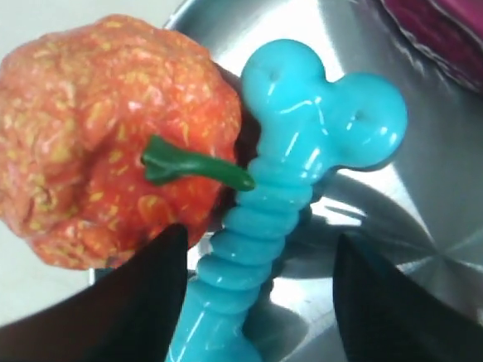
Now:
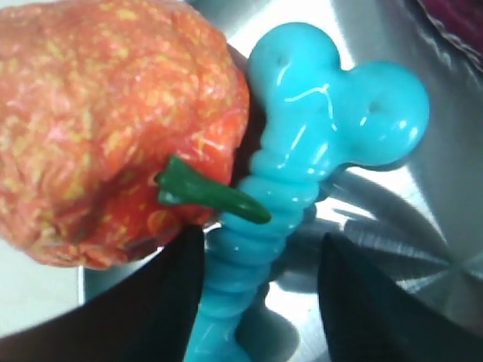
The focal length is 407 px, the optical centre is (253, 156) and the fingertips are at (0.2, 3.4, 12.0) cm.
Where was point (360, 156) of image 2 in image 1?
[349, 158]
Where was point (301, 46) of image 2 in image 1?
[290, 62]
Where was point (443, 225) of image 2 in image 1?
[425, 218]
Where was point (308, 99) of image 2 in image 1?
[299, 110]
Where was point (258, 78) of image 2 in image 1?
[251, 93]
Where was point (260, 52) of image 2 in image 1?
[252, 68]
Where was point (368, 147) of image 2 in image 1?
[355, 150]
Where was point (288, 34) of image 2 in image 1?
[277, 50]
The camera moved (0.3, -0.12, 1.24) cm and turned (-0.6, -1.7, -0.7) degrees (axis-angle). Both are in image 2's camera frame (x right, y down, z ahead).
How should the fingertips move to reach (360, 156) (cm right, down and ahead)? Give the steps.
Match in image 1: (349, 158)
Lens distortion: small
Corrected for the turn = (349, 158) rotated by (0.6, 1.7, 0.7) degrees = (362, 155)
Disparity in x = 362 - 360 = 2 px, too small to triangulate
Estimated depth ≈ 11.5 cm
Right of the camera = (x - centre x) * depth / focal length = (360 - 253) * 11.5 / 407 = 3.0 cm
Down from the camera = (y - centre y) * depth / focal length = (156 - 156) * 11.5 / 407 = 0.0 cm
Offset = (right, down, depth) - fingertips = (3.0, 0.0, 11.5) - (0.2, 3.4, 12.0) = (2.8, -3.4, -0.5) cm
Is that point where the fingertips would close? no
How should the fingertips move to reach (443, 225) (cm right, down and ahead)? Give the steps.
Match in image 1: (425, 218)
Lens distortion: small
Corrected for the turn = (425, 218) rotated by (0.6, 1.7, 0.7) degrees = (438, 217)
Disparity in y = 217 - 225 = -8 px, too small to triangulate
Estimated depth ≈ 13.0 cm
Right of the camera = (x - centre x) * depth / focal length = (443 - 253) * 13.0 / 407 = 6.1 cm
Down from the camera = (y - centre y) * depth / focal length = (225 - 156) * 13.0 / 407 = 2.2 cm
Offset = (right, down, depth) - fingertips = (6.1, 2.2, 13.0) - (0.2, 3.4, 12.0) = (5.9, -1.2, 1.0) cm
Is that point where the fingertips would close? no
